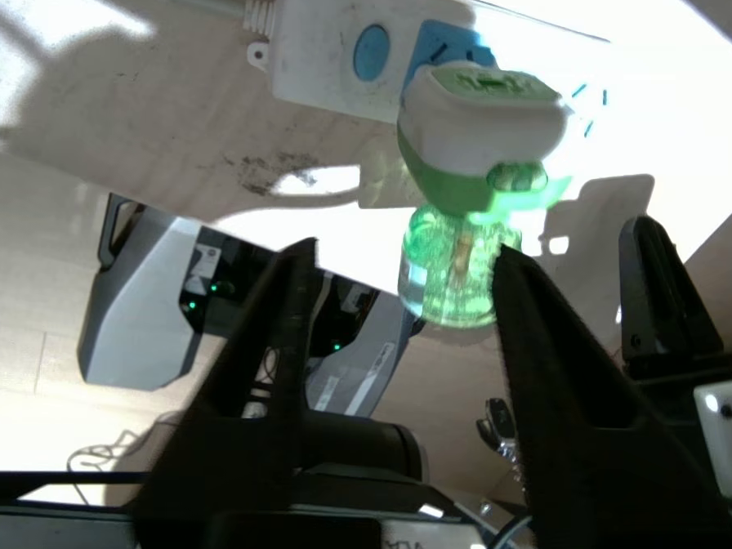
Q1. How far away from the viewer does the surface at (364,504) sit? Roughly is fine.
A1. Looks like 43 cm.

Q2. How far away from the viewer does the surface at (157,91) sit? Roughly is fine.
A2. Looks like 23 cm.

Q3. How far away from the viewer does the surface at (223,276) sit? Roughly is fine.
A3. Looks like 82 cm.

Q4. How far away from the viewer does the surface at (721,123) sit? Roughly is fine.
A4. Looks like 30 cm.

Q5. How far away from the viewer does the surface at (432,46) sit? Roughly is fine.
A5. Looks like 22 cm.

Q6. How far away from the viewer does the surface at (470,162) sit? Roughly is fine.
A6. Looks like 16 cm.

